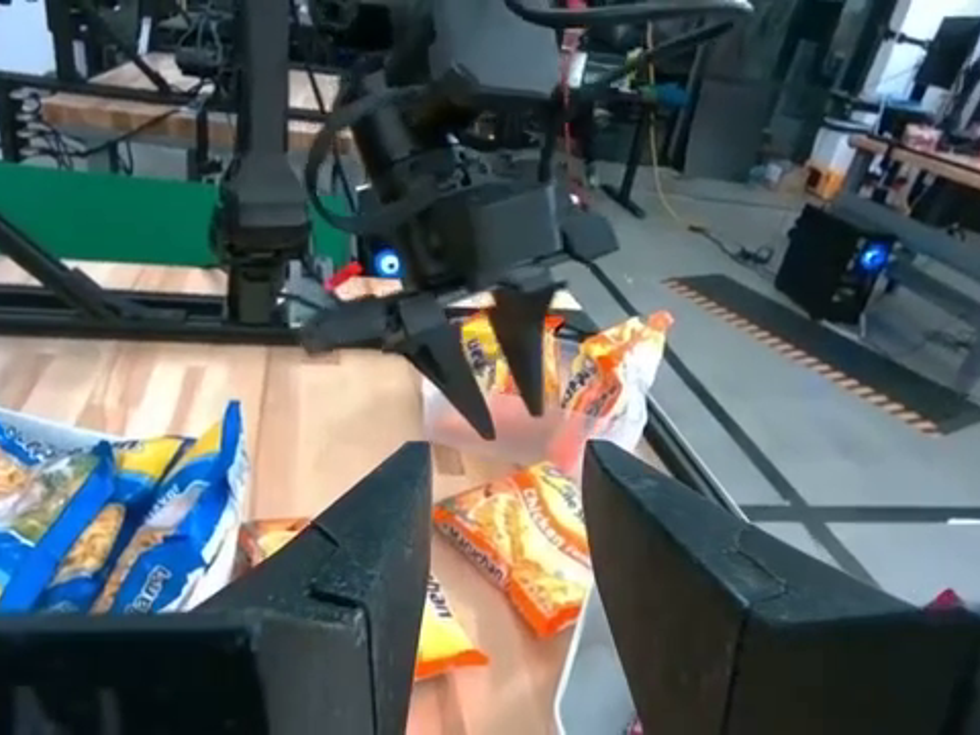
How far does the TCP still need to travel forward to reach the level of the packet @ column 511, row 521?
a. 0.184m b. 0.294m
b.
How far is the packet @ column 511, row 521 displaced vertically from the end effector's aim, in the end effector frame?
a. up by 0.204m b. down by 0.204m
b.
